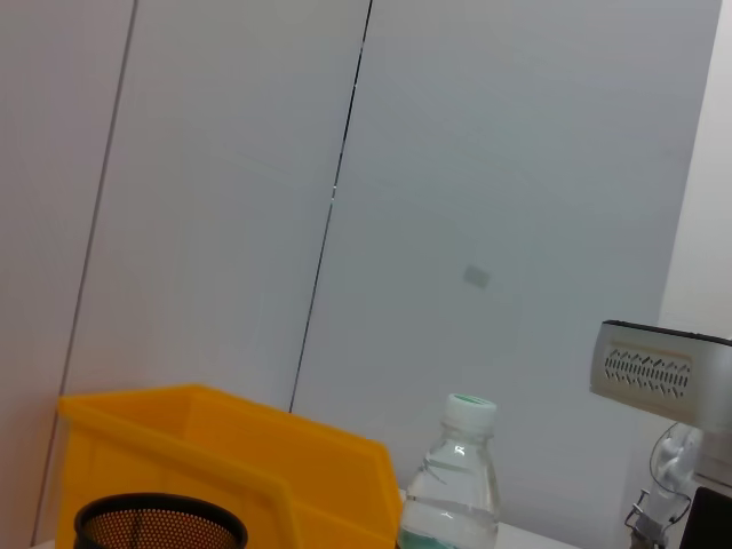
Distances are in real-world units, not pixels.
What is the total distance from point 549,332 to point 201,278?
0.400 m

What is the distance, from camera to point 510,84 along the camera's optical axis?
816 mm

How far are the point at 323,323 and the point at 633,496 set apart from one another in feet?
5.367

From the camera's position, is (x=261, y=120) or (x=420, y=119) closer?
(x=261, y=120)

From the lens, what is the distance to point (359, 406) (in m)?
0.856

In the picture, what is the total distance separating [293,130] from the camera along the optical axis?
2.438 ft

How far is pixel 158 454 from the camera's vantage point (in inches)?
16.84

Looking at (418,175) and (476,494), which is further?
(418,175)

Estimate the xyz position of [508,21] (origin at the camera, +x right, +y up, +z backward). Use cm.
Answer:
(17.5, 29.9, -81.7)

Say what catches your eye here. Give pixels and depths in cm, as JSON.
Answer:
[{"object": "bottle", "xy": [452, 482], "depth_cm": 41.8}, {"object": "pen holder", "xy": [161, 530], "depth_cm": 37.6}]

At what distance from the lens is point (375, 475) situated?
50.1 centimetres

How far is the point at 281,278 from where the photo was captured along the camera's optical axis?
793 mm

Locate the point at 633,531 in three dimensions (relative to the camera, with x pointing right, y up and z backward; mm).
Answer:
(720, -665, -1844)

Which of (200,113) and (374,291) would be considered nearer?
(200,113)

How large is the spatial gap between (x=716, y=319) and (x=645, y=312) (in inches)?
66.60

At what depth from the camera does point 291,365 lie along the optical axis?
2.844 ft

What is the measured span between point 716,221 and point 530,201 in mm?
1740

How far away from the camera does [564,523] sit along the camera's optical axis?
2.570ft
